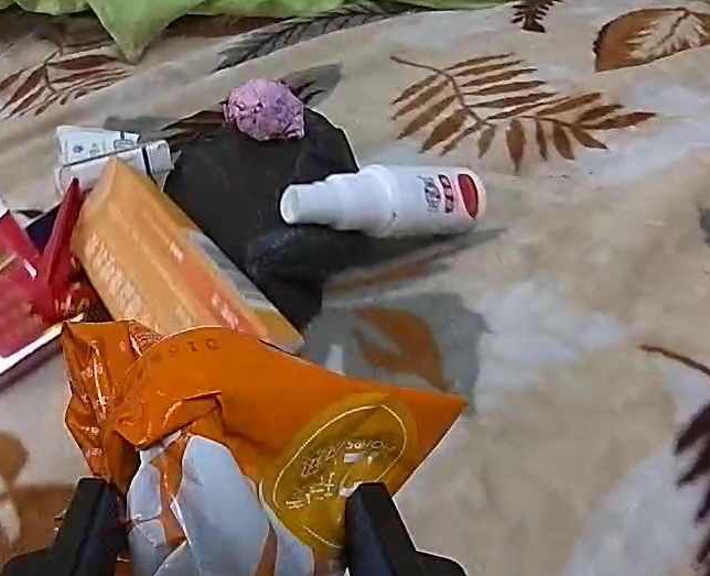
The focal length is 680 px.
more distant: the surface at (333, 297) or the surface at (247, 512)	the surface at (333, 297)
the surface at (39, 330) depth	25.9 cm
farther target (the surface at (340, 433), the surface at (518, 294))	the surface at (518, 294)
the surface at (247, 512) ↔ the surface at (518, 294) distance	19.2 cm
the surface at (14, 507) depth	20.9 cm
